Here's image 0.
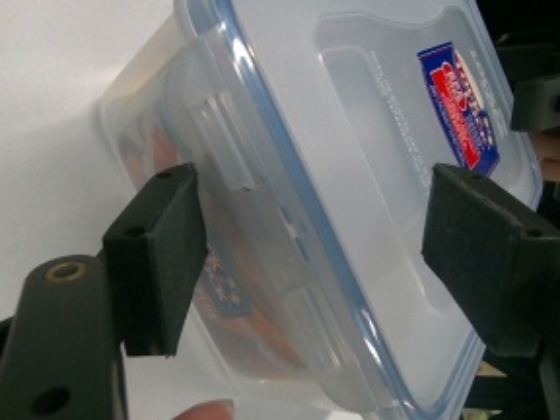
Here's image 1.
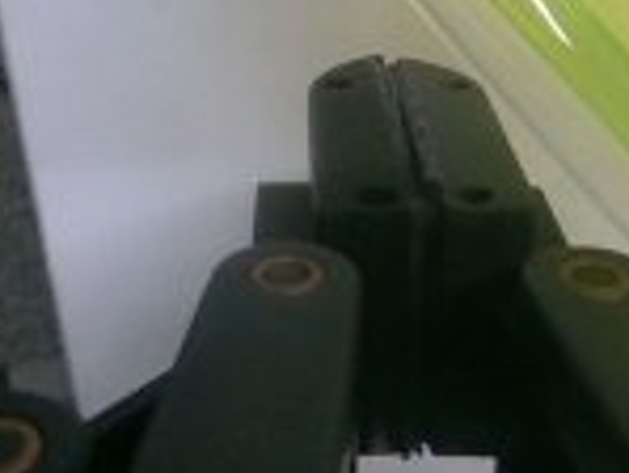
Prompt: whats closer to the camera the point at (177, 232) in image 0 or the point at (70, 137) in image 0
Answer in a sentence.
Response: Weighing the point at (177, 232) in image 0 against the point at (70, 137) in image 0 for camera distance, the nearer is the point at (177, 232) in image 0.

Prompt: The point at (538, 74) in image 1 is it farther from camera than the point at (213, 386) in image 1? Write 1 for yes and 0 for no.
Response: 1

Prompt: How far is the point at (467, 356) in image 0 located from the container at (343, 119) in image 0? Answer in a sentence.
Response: Measured point to point, the point at (467, 356) in image 0 and the container at (343, 119) in image 0 are 6.4 cm apart.

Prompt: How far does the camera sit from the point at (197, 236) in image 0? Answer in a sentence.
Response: The camera sees the point at (197, 236) in image 0 at a depth of 8.8 cm.

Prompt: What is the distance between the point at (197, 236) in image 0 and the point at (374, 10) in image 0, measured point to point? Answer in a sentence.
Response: The 3D distance between the point at (197, 236) in image 0 and the point at (374, 10) in image 0 comes to 7.6 cm.

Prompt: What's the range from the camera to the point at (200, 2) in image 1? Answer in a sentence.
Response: The point at (200, 2) in image 1 has a depth from the camera of 12.8 cm.

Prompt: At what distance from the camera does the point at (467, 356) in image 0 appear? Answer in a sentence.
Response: The camera's distance to the point at (467, 356) in image 0 comes out to 10.0 cm.

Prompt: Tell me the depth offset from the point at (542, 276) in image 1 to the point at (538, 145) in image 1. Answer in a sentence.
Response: Relative to the point at (542, 276) in image 1, the point at (538, 145) in image 1 is further back by 6.7 cm.

